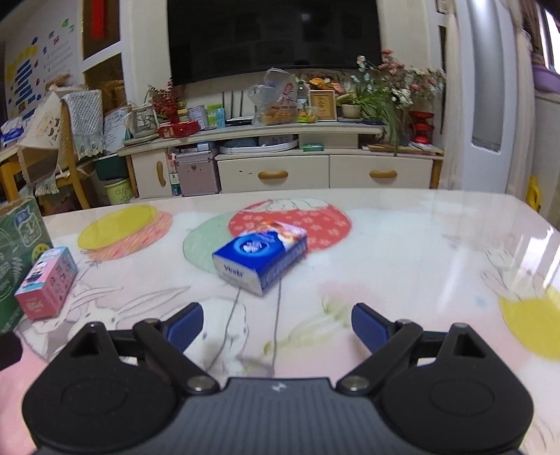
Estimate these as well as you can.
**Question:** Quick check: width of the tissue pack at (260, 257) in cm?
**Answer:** 4 cm

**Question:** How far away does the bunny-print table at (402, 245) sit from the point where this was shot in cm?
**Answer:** 22 cm

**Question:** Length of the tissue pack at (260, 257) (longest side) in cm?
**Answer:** 7 cm

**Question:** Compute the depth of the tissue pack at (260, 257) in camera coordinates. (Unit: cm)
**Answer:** 18 cm

